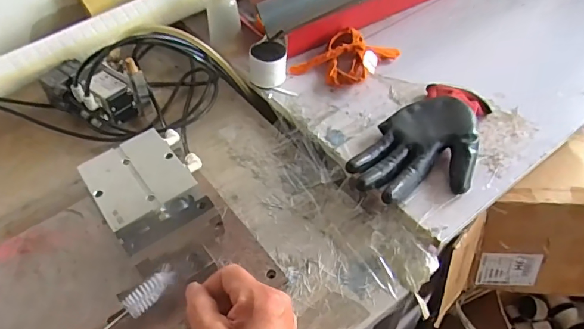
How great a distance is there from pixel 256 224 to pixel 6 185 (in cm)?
32.5

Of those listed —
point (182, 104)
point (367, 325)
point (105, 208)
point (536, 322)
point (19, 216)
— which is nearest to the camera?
point (367, 325)

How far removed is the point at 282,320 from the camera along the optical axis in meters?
0.341

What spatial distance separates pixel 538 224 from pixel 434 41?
32.2 cm

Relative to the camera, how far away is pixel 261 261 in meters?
0.440

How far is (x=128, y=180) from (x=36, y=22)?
1.183 feet

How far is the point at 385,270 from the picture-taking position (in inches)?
17.11

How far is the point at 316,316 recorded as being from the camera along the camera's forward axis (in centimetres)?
41.3

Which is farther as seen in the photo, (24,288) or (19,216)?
(19,216)

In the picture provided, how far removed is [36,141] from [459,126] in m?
0.559

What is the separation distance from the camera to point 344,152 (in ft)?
1.702

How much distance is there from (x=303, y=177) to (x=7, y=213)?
0.354m

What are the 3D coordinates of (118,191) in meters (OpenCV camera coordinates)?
(-0.185, 0.029, 0.464)

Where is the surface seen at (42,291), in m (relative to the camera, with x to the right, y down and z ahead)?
(-0.251, 0.128, 0.436)

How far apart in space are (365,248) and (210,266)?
160 mm

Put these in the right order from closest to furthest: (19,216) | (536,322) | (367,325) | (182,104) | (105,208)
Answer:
(367,325) → (105,208) → (19,216) → (182,104) → (536,322)

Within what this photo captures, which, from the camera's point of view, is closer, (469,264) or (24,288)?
(24,288)

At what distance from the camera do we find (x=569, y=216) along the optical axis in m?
0.618

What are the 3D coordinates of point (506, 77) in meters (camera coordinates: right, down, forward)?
(0.313, -0.127, 0.631)

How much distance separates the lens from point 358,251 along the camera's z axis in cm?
45.0

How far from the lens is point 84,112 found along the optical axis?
58.5 cm

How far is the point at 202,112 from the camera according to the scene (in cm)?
57.6

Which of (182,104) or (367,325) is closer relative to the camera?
(367,325)
